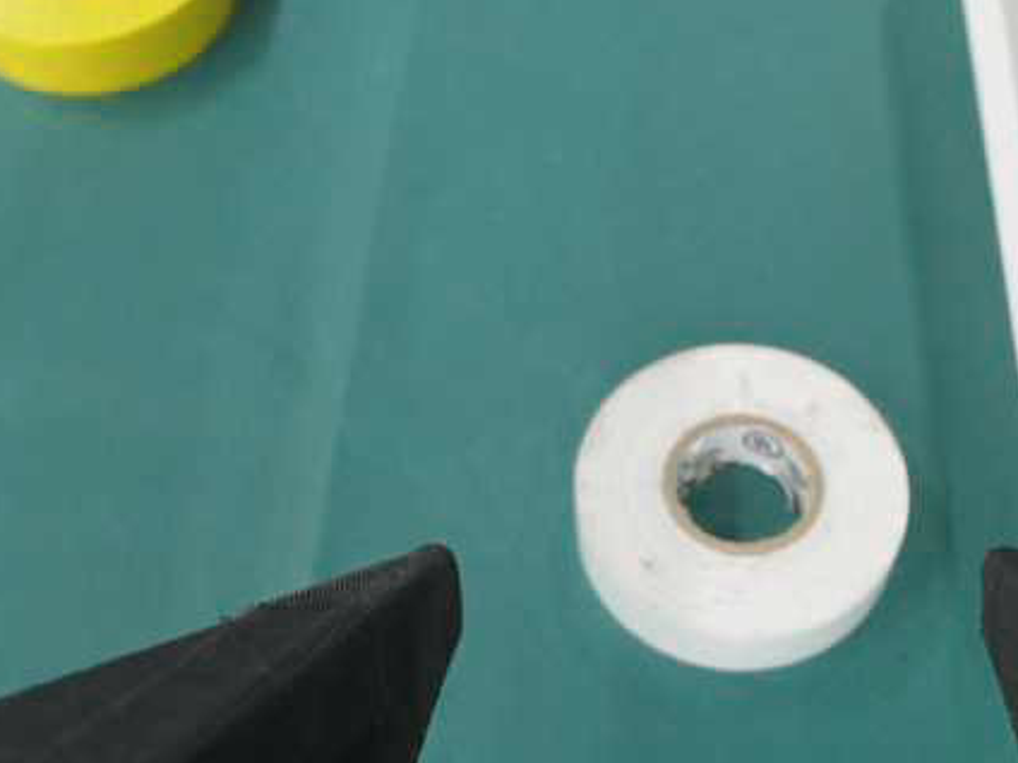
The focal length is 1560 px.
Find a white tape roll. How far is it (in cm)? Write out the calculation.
Position in the image: (767, 603)
Endpoints: (577, 508), (906, 508)
Size in pixels = 906 - 577 = 329 px
Actual size ≈ 7.3 cm
Depth = focal length * actual size / size in pixels = 1560 * 7.3 / 329 = 34.6 cm
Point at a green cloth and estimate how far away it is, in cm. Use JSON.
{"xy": [330, 284], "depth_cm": 38.0}
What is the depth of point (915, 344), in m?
0.384
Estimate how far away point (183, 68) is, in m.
0.407
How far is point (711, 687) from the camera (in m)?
0.340
